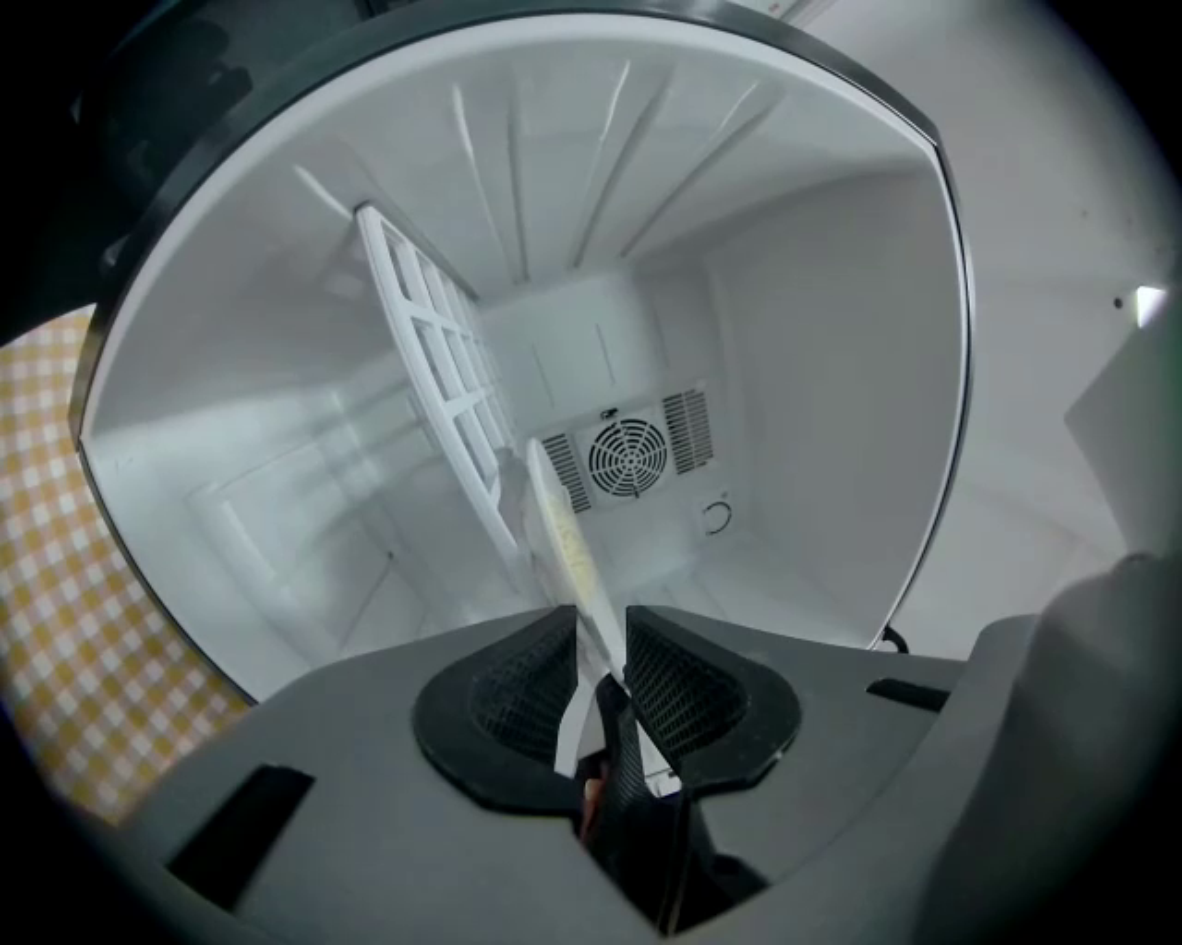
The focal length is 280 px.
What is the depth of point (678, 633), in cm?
8.2
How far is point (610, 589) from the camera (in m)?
0.336
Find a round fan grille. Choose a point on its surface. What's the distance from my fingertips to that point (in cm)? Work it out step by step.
Where the fingertips would meet: at (616, 599), depth ≈ 11.0 cm
Round fan grille: at (625, 460), depth ≈ 27.2 cm
Forward = object depth − fingertip depth = 27.2 − 11.0 = 16.2 cm
Right of the fingertips ≈ 2.0 cm
Down from the fingertips ≈ -6.4 cm
Straight-line distance = √(forward² + right² + down²) = √(16.2² + 2.0² + (-6.4)²) = 17.5 cm
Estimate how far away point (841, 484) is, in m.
0.180
